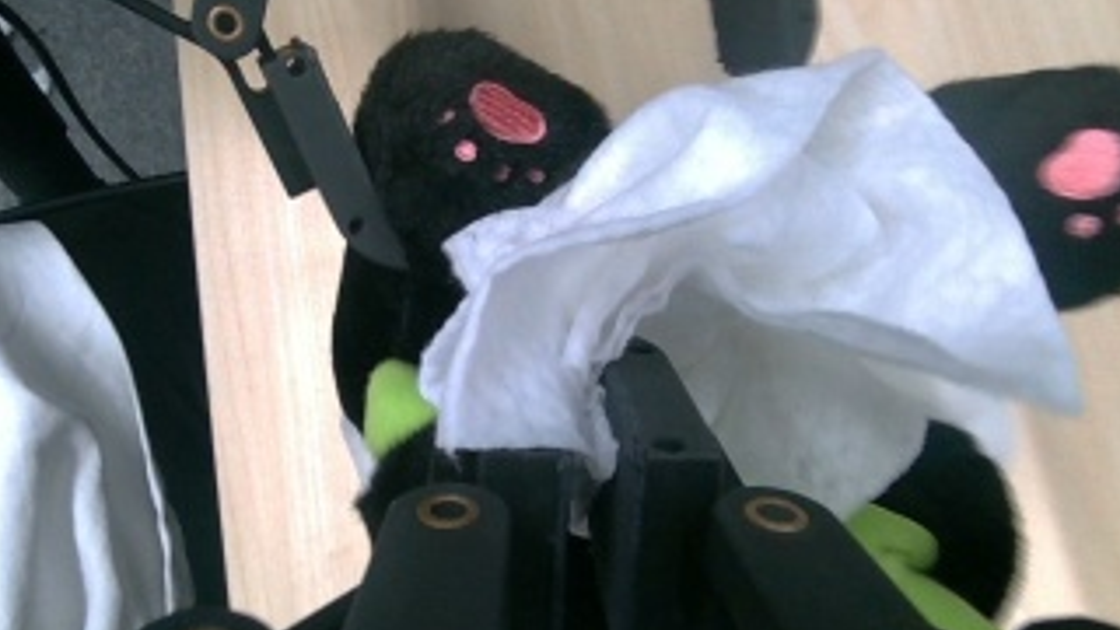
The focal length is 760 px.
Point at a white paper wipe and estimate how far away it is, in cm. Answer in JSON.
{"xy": [782, 232], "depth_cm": 8.6}
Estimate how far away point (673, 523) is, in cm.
7.4
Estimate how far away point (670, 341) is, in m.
0.096
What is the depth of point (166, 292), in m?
0.339
